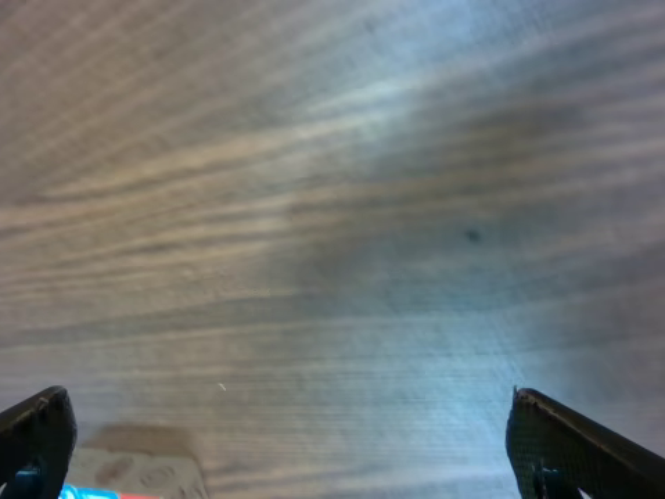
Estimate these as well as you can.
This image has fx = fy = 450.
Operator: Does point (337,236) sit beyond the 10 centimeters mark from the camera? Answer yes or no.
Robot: yes
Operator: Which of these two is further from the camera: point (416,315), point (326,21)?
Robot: point (416,315)
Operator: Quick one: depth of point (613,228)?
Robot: 15.8 centimeters
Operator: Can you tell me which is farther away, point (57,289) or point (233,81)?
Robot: point (57,289)
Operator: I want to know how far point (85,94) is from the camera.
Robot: 19.0 centimeters
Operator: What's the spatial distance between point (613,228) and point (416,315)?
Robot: 7.3 centimeters
